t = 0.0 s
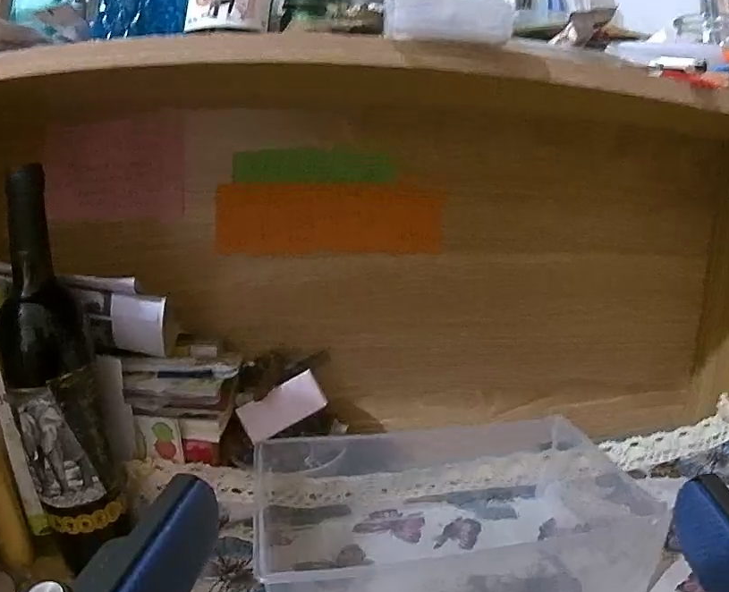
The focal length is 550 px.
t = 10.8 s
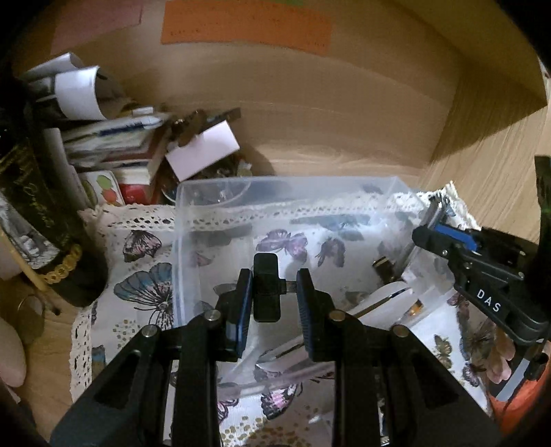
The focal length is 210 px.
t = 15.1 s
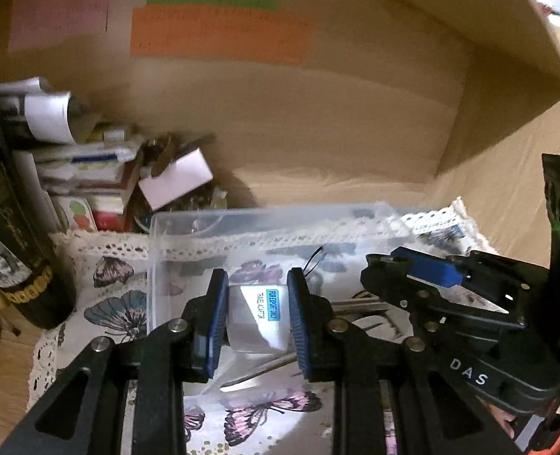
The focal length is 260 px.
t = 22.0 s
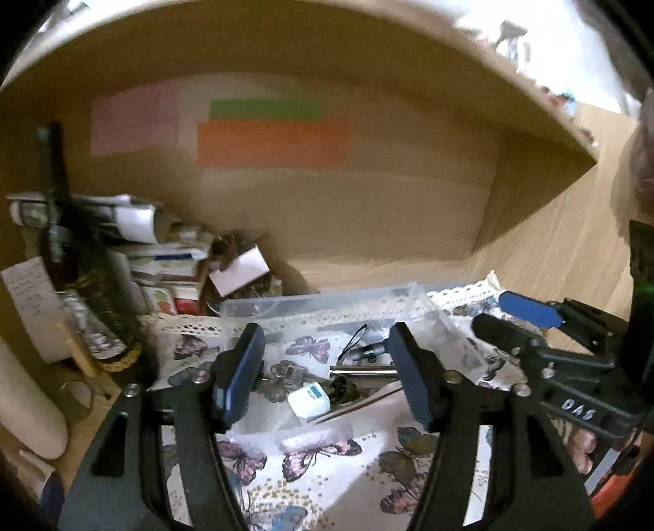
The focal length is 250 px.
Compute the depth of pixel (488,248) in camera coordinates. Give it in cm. 44.3 centimetres
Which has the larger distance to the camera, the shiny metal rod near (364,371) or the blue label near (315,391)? The shiny metal rod
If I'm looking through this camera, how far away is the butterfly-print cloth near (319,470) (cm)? 17.5 centimetres
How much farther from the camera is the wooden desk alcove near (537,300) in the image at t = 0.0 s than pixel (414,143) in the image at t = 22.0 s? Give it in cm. 19.1 centimetres
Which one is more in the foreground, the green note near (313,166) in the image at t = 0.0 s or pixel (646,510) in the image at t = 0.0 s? Pixel (646,510) in the image at t = 0.0 s
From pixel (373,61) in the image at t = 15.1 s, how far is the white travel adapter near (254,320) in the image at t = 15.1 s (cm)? 34.2 centimetres
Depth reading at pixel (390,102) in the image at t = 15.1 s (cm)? 32.9 centimetres
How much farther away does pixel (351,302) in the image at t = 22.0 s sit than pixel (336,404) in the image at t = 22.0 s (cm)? 10.9 centimetres
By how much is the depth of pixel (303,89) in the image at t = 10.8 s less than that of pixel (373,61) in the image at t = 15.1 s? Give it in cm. 4.1 centimetres
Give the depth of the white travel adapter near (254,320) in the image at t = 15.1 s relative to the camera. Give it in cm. 11.6 centimetres
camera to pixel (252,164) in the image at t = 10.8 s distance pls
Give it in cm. 30.2 centimetres
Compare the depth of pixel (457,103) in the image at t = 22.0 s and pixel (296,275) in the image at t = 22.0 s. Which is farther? Pixel (296,275) in the image at t = 22.0 s
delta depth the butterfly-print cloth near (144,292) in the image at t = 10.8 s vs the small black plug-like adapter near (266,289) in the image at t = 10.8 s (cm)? 3.7 centimetres
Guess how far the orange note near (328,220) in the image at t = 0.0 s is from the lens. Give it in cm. 49.5 centimetres
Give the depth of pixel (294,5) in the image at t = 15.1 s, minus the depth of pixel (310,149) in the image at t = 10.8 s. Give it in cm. -9.7 centimetres
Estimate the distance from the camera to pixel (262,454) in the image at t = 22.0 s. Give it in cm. 17.7 centimetres
